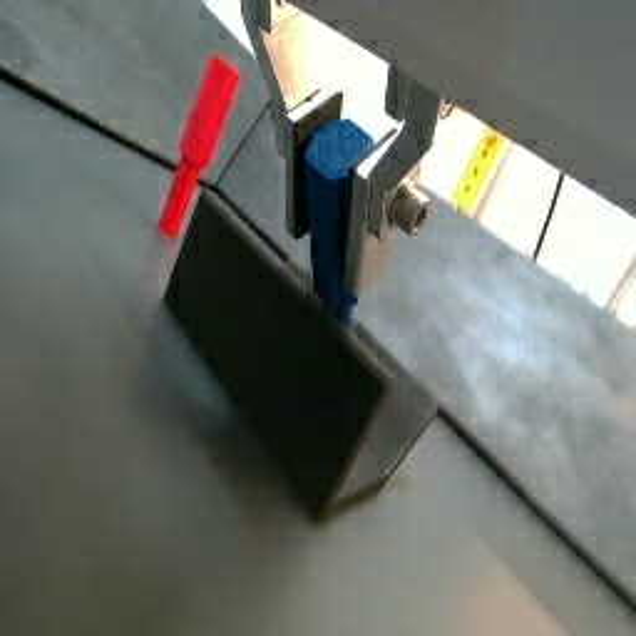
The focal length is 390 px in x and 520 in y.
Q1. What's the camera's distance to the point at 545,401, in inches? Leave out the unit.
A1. 13.4

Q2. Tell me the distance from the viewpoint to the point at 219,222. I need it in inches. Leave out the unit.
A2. 7.2

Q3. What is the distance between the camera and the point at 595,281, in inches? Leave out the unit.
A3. 18.0

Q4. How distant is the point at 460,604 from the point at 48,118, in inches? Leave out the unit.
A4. 15.9

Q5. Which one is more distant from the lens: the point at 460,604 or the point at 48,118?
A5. point at 48,118

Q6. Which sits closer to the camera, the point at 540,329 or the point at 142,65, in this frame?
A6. point at 540,329

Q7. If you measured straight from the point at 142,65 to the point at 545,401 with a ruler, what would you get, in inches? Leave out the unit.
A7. 19.7

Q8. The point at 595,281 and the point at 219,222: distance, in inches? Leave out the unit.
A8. 18.4

